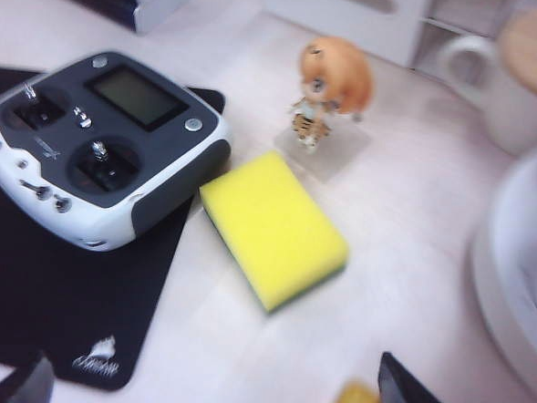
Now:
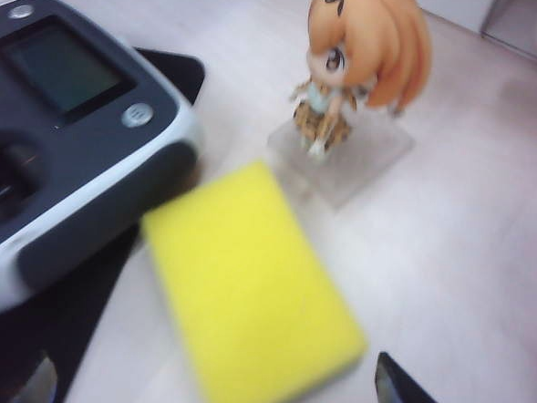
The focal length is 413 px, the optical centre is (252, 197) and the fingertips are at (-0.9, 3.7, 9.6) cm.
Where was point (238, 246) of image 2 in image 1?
[266, 200]
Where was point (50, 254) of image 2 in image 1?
[148, 209]
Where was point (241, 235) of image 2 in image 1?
[267, 193]
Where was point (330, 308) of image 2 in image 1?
[326, 230]
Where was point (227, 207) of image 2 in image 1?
[256, 178]
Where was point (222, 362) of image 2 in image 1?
[264, 264]
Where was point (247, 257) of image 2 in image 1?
[272, 206]
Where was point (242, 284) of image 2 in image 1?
[271, 221]
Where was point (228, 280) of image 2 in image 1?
[262, 220]
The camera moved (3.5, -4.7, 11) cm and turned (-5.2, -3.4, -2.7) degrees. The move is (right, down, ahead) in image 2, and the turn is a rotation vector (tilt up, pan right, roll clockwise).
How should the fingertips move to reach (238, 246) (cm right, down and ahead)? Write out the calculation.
Match in image 1: (266, 200)
Lens distortion: small
Without the rotation = (266, 200) rotated by (5.2, 3.4, 2.7) degrees = (291, 164)
Shift in y = 164 - 246 = -82 px
Pixels from centre = 164 - 197 = -33 px
Depth = (focal length * move down - pixels from centre * move ahead) / shift = (413 * (-4.7) - (-33) * 11) / (-82) = (-1941.1 - (-363)) / (-82) = -1578.1 / (-82) = 19.2 cm
Right of the camera = (x - centre x) * depth / focal length = (238 - 252) * 19.2 / 413 = -0.7 cm
Down from the camera = (y - centre y) * depth / focal length = (246 - 197) * 19.2 / 413 = 2.3 cm
Offset = (right, down, depth) - fingertips = (-0.7, 2.3, 19.2) - (-0.9, 3.7, 9.6) = (0.2, -1.4, 9.6) cm
Is that point where the fingertips would close? no
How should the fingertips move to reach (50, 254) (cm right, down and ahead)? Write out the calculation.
Match in image 1: (148, 209)
Lens distortion: small
Without the rotation = (148, 209) rotated by (5.2, 3.4, 2.7) degrees = (174, 167)
Shift in x = 174 - 50 = 124 px
Pixels from centre = 174 - 252 = -78 px
Depth = (focal length * move right - pixels from centre * move ahead) / shift = (413 * 3.5 - (-78) * 11) / 124 = (1445.5 - (-858)) / 124 = 2303.5 / 124 = 18.6 cm
Right of the camera = (x - centre x) * depth / focal length = (50 - 252) * 18.6 / 413 = -9.1 cm
Down from the camera = (y - centre y) * depth / focal length = (254 - 197) * 18.6 / 413 = 2.6 cm
Offset = (right, down, depth) - fingertips = (-9.1, 2.6, 18.6) - (-0.9, 3.7, 9.6) = (-8.2, -1.1, 9.0) cm
Is that point where the fingertips would close? no
